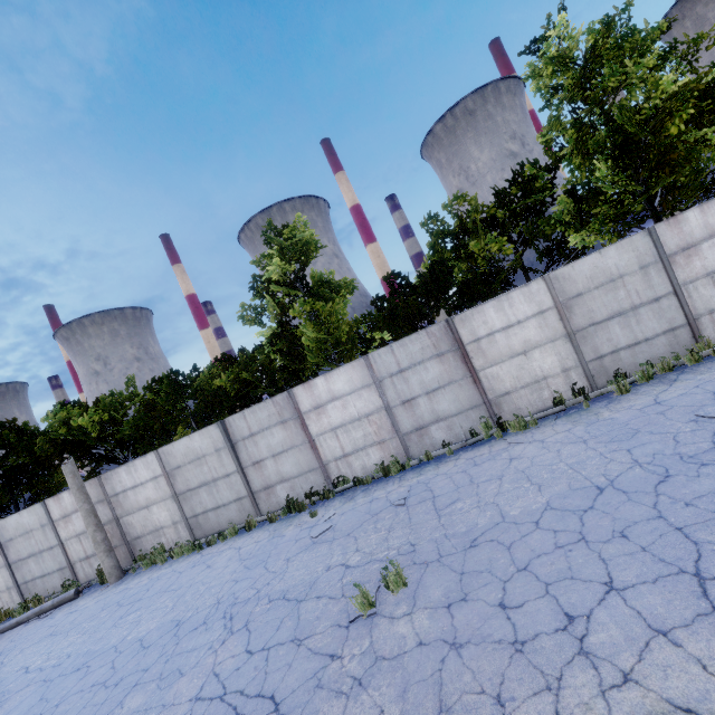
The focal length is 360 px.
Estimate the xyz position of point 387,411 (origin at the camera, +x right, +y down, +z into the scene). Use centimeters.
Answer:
(97, 177, 1167)

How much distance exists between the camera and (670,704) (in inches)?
115

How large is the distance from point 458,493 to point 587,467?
8.60 feet

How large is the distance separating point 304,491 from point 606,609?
9.76 m

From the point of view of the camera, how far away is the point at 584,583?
4367mm

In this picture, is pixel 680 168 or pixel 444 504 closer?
pixel 444 504

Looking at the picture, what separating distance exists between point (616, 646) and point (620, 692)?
46cm

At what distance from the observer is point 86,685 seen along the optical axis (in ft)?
23.1

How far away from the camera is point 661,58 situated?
10.9 m

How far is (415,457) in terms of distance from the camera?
11.5 m

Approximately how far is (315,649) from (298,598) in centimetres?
159

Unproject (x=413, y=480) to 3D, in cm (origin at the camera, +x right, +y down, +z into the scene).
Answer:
(156, 342, 991)

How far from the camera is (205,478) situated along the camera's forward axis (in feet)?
42.8

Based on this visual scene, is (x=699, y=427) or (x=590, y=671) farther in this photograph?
(x=699, y=427)

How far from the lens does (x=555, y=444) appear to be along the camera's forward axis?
834cm

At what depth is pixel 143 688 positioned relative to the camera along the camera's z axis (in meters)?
6.14

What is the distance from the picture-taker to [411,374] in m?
11.4

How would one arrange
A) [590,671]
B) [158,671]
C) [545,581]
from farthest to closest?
1. [158,671]
2. [545,581]
3. [590,671]

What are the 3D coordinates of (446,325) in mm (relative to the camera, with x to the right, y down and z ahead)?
(2754, -987, 11086)

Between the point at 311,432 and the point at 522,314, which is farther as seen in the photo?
the point at 311,432

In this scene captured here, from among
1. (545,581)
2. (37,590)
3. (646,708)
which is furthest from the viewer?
(37,590)

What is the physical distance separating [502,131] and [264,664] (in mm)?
89198

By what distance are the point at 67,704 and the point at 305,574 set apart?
481cm
